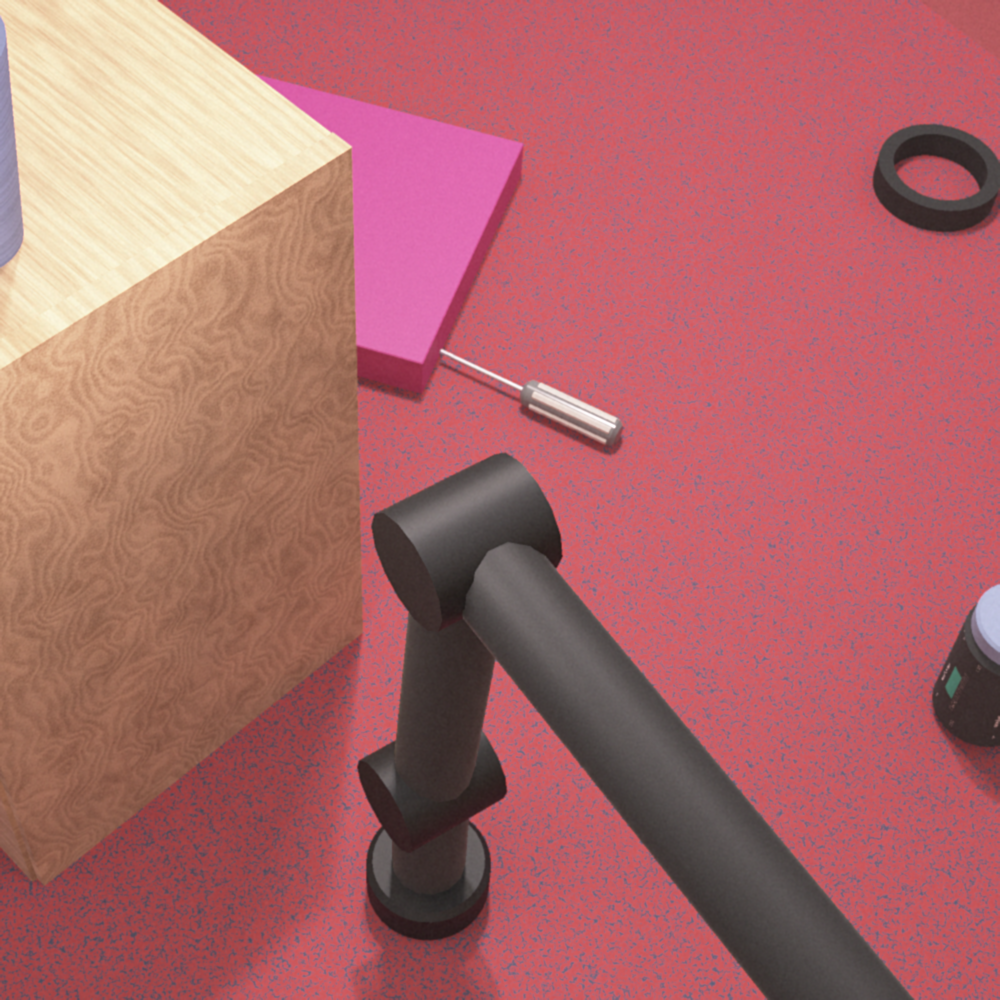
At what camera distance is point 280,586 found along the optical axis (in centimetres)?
108.1

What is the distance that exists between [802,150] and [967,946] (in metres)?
0.690

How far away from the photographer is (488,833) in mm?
1127

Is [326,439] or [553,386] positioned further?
[553,386]

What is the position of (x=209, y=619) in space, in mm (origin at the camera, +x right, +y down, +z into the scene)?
(-166, 68, 1041)

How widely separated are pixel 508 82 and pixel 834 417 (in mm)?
425

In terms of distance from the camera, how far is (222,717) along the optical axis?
113.1cm

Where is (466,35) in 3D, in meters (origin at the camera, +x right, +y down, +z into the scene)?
(-0.029, -0.400, 1.568)

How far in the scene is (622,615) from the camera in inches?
48.29

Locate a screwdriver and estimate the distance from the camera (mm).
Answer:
(560, 407), 1305 mm

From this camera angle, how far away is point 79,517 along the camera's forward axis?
881 mm

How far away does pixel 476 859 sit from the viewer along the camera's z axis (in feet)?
3.540

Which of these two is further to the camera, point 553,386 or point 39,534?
point 553,386

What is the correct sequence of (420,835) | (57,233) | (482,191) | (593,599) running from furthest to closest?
(482,191), (593,599), (420,835), (57,233)

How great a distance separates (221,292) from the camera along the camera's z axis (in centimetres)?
85.4

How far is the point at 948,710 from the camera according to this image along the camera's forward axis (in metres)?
1.168

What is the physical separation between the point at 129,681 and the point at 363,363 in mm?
382

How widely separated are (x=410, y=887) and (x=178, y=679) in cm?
18.2
